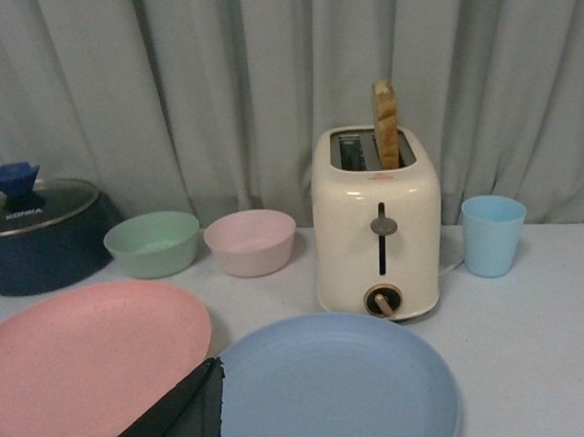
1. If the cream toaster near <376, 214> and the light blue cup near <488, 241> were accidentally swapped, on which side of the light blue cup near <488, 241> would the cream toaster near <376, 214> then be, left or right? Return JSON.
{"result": "right"}
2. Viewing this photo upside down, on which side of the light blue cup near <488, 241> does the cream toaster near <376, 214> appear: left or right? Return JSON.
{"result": "right"}
